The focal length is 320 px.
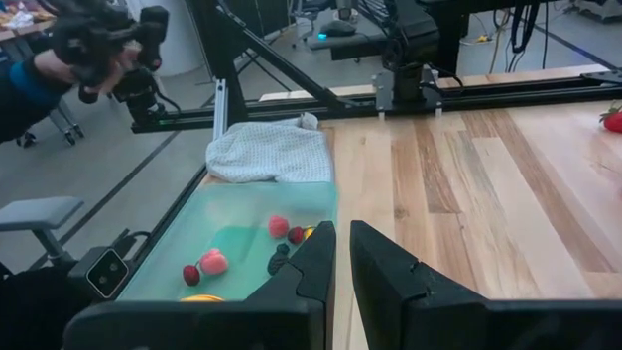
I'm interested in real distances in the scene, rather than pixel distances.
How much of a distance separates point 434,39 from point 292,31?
15.650ft

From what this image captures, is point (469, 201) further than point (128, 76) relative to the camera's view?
No

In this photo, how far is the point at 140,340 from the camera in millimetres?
35

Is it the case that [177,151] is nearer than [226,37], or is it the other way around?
[226,37]

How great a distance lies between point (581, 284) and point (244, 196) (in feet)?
1.24

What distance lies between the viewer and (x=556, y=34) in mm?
3450

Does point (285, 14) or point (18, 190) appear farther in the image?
point (285, 14)

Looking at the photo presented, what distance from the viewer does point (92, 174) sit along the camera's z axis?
2460 millimetres

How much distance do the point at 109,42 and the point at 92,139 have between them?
321.6 cm

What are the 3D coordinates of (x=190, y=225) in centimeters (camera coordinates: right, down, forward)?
(-15.2, 6.4, 40.5)

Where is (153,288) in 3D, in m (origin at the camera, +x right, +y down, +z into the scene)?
(-0.171, 0.122, 0.345)

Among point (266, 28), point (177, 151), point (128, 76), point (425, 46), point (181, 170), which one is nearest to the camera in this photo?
point (425, 46)

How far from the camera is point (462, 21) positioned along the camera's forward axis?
906 millimetres

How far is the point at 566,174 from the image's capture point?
17.02 inches

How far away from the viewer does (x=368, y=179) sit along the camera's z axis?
1.608 ft

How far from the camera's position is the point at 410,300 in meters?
0.06

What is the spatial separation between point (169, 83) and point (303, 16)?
2.32 meters

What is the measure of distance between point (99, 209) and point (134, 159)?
63.5cm

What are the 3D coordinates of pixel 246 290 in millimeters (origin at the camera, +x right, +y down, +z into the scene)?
(-72, 128, 358)

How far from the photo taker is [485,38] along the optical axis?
3469 mm

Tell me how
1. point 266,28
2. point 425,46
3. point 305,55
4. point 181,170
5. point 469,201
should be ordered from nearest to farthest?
point 469,201 → point 425,46 → point 181,170 → point 305,55 → point 266,28

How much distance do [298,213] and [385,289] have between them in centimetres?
35.3

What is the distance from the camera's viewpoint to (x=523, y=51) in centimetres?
127.6
